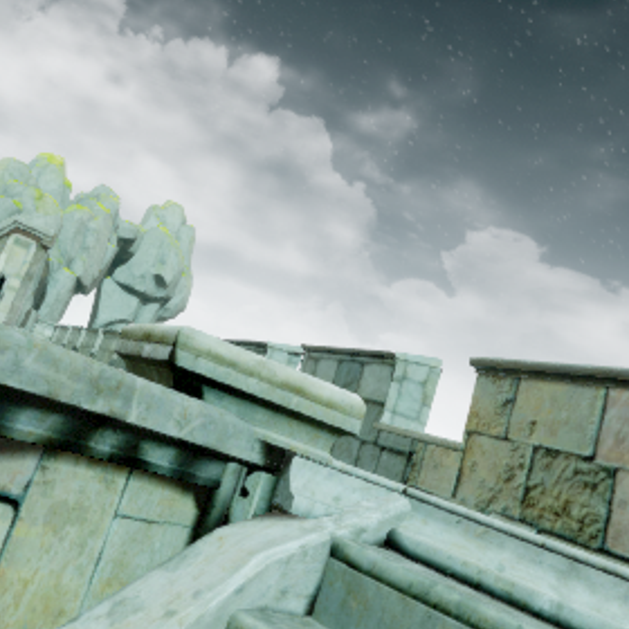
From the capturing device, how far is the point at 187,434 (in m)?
2.80

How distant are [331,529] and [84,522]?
3.19 feet

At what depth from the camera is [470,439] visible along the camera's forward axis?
725 centimetres

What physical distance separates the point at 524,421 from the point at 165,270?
48.8m

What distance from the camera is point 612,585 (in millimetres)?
2771

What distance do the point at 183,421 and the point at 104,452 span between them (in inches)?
13.3

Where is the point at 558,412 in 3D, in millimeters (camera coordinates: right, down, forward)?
(1943, 738, 6473)

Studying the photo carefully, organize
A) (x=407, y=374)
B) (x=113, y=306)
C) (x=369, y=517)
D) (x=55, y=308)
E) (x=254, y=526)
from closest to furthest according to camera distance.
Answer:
1. (x=254, y=526)
2. (x=369, y=517)
3. (x=407, y=374)
4. (x=55, y=308)
5. (x=113, y=306)

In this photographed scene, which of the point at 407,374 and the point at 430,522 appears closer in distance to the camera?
the point at 430,522

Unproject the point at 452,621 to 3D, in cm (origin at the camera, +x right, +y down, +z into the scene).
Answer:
(42, 98, 266)

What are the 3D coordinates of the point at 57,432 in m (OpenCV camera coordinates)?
(-0.85, 0.38, 2.35)

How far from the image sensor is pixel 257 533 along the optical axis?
116 inches

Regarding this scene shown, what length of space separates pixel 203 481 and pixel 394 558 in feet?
2.57

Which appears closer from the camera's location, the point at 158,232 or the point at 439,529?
the point at 439,529

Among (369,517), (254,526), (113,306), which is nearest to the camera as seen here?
(254,526)

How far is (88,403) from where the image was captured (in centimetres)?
235

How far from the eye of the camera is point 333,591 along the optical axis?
2975mm

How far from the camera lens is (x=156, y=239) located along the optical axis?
54.0 m

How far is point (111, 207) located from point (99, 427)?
4738 cm

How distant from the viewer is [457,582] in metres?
3.02

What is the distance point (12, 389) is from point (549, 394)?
537 centimetres

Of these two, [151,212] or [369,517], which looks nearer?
[369,517]

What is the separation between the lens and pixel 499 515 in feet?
21.9
